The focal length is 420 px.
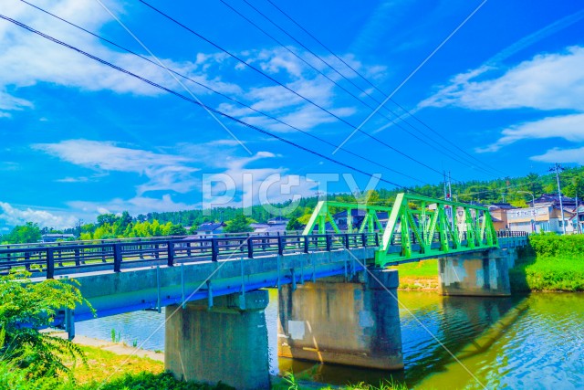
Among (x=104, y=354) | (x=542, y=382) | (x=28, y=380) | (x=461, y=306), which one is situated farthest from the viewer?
(x=461, y=306)

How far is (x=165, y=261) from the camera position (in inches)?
548

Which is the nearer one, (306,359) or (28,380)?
(28,380)

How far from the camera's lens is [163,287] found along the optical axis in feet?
39.9

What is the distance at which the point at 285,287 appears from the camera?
23.9m

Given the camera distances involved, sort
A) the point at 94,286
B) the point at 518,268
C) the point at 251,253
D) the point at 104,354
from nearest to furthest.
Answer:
the point at 94,286
the point at 251,253
the point at 104,354
the point at 518,268

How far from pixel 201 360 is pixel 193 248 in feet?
14.2

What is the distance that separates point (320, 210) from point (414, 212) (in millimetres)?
12175

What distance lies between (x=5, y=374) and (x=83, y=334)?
2920 cm

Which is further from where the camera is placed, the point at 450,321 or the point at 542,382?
the point at 450,321

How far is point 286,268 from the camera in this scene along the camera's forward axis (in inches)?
678

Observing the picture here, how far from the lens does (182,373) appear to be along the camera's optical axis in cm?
1565

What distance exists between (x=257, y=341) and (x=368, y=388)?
6.21 m

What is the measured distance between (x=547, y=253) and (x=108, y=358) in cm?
5107

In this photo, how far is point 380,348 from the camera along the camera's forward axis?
70.3 feet

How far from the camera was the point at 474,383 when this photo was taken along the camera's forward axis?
63.2ft

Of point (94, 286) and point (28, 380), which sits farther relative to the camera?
point (94, 286)

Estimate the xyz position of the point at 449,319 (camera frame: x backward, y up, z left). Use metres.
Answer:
(-33.38, -9.90, -12.55)

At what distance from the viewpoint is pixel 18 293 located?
8.08m

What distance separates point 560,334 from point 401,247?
1146 centimetres

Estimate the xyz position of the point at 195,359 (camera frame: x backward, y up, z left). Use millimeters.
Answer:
(-15344, -6023, 3530)

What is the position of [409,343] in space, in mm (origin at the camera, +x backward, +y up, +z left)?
(-26016, -9247, -7290)

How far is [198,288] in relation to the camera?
13188 mm
